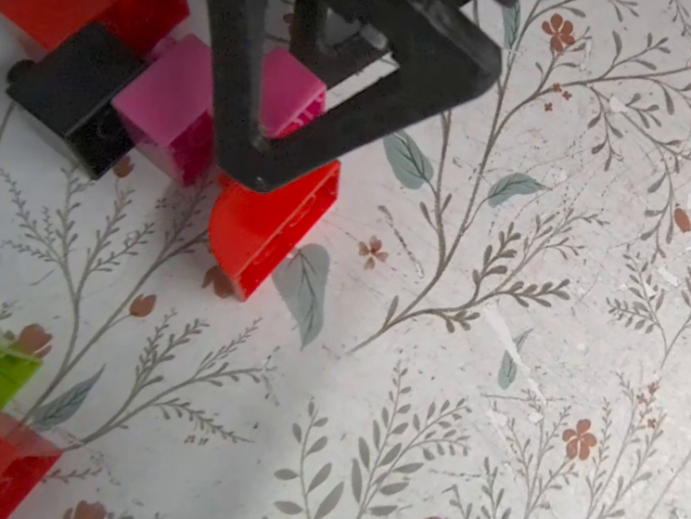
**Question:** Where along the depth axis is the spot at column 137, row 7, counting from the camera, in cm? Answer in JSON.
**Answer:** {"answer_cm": 23.1}

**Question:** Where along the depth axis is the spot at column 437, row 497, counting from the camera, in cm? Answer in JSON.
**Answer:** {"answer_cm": 21.4}

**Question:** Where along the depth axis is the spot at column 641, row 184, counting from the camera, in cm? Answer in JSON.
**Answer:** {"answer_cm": 24.8}

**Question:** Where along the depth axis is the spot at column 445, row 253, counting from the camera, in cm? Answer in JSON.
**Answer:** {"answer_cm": 23.6}

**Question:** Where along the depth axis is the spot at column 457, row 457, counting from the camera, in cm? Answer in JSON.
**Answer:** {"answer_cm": 21.8}

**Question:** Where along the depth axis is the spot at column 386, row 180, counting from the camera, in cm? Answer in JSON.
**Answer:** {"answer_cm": 24.2}

